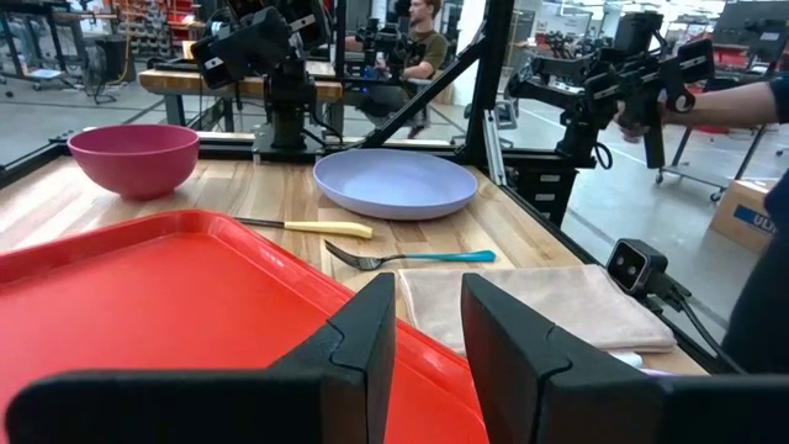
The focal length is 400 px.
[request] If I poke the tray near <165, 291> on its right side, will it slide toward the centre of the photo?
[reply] No.
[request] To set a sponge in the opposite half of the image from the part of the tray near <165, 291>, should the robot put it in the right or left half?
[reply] Right.
